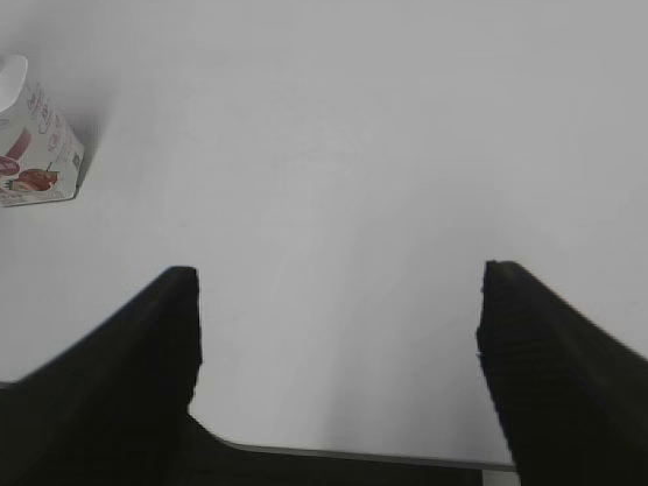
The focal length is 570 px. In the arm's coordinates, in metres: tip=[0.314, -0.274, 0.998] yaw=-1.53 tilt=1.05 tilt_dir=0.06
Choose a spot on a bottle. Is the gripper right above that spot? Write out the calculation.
Bottle: pixel (25, 152)
Going straight down, the gripper lands: below the picture
Gap right in the picture ~ -0.211 m
Gap up in the picture ~ 0.198 m
Picture right, in the arm's axes = (cos(yaw), sin(yaw)) = (cos(-1.53), sin(-1.53)) = (0.041, -0.999)
Picture up, in the arm's axes = (-sin(yaw), cos(yaw)) = (0.999, 0.041)
Move = gap right * picture right + gap up * picture up = -0.211 * (0.041, -0.999) + 0.198 * (0.999, 0.041) = (0.189, 0.219) m
Target = tip + move = (0.314, -0.274) + (0.189, 0.219) = (0.503, -0.055) m
Distance to move = sqrt(0.189**2 + 0.219**2) = 0.289 m
Lined up (within 0.02 m)? 0.289 >= 0.02, so no
